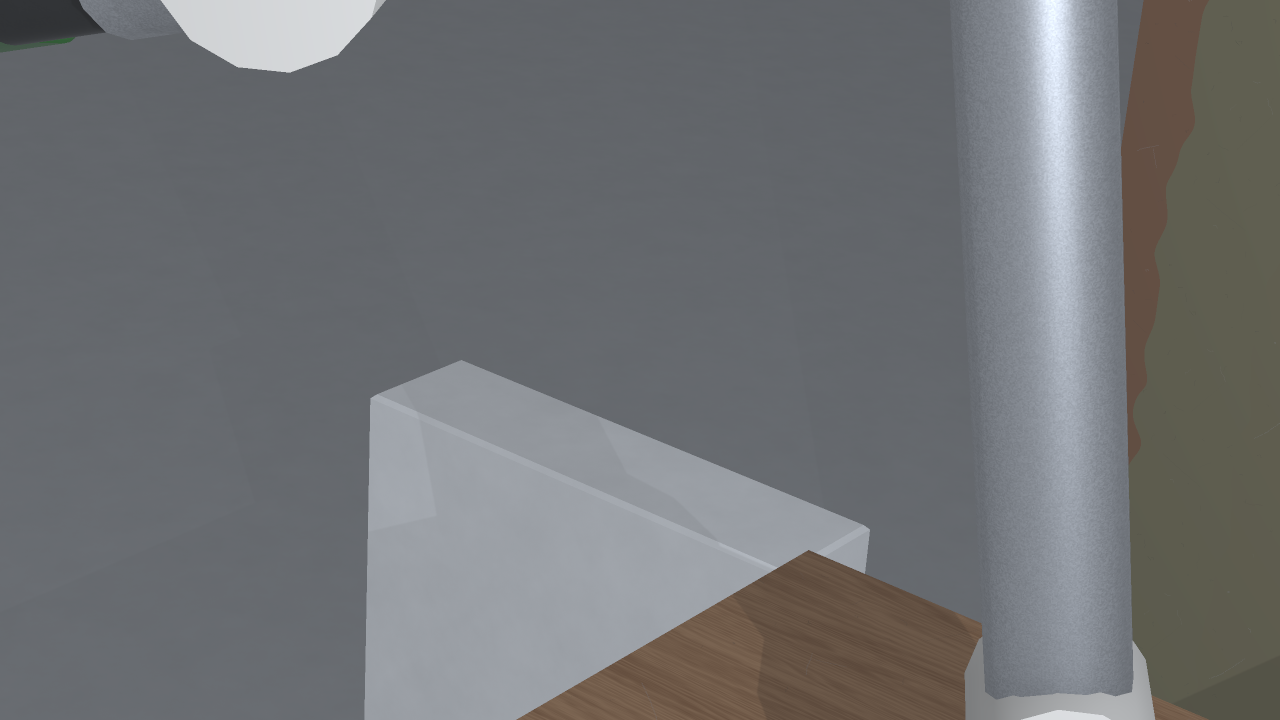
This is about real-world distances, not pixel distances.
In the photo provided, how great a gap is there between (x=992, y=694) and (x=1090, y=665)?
0.142ft

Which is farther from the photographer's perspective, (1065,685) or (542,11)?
(542,11)

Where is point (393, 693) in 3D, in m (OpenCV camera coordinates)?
(-0.220, 0.298, 2.127)

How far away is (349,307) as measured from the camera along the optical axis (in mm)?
3409

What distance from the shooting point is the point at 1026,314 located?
0.811 m

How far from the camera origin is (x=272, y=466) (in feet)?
9.635

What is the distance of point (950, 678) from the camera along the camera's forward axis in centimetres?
113.7

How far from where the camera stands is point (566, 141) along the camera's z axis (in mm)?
4142

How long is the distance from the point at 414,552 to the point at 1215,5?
0.945 metres

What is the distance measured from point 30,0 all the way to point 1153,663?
3.157 feet

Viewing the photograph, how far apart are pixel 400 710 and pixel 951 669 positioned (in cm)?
106.0

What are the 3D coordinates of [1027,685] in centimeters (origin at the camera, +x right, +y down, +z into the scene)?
(14.2, 11.9, 87.0)

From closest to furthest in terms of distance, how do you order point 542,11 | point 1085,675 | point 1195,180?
point 1085,675 < point 1195,180 < point 542,11

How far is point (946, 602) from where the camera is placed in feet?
8.958

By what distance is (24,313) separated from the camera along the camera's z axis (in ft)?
10.882

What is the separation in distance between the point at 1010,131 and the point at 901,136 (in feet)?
11.584

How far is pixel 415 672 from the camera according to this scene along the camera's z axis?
6.885 feet

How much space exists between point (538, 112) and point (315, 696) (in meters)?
1.987

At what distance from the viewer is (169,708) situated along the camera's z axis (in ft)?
7.963

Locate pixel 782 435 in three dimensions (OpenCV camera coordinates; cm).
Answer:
(18.6, 9.9, 311.0)

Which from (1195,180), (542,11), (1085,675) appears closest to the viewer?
(1085,675)

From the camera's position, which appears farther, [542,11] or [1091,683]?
[542,11]
